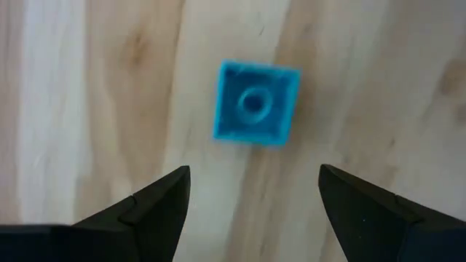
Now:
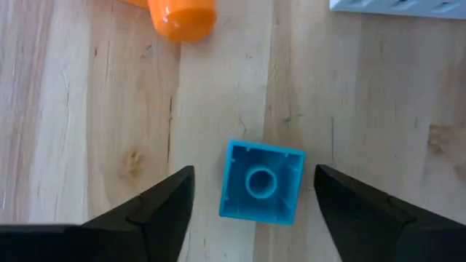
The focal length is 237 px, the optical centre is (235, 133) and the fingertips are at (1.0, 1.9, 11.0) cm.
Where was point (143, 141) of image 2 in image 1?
[149, 24]
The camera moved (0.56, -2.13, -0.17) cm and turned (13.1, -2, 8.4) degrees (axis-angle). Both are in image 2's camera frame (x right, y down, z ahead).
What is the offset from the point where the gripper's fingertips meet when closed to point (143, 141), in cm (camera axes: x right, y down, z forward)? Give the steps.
Same point in image 1: (149, 24)
Lens distortion: small
With the camera's turn undone = (149, 24) rotated by (-13.1, 2, -8.4) degrees = (154, 97)
Disparity in y = 97 - 141 = -44 px
Pixels from centre = 97 - 133 = -36 px
Depth = (focal length * move down - pixels from centre * move ahead) / disparity = (237 * (-2.13) - (-36) * (-0.17)) / (-44) = (-504.81 - 6.12) / (-44) = -510.93 / (-44) = 11.6 cm
Right of the camera = (x - centre x) * depth / focal length = (143 - 235) * 11.6 / 237 = -4.5 cm
Down from the camera = (y - centre y) * depth / focal length = (141 - 133) * 11.6 / 237 = 0.4 cm
From the fingertips = (right, down, depth) - fingertips = (-4.5, 0.4, 11.6) - (1.0, 1.9, 11.0) = (-5.5, -1.5, 0.6) cm
Between the fingers? no
